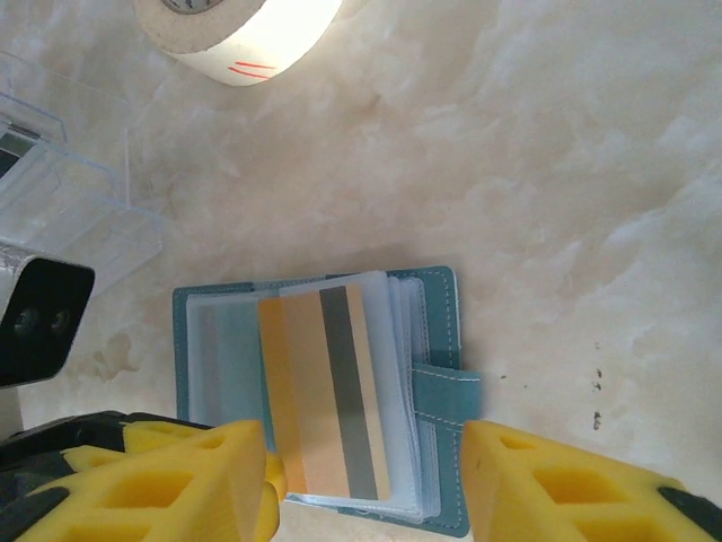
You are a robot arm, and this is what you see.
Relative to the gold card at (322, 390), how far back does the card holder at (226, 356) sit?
approx. 3.5 centimeters
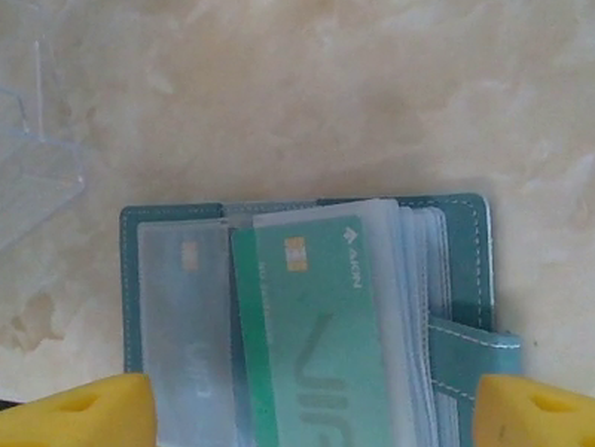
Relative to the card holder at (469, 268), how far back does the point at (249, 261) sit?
approx. 3.3 centimeters
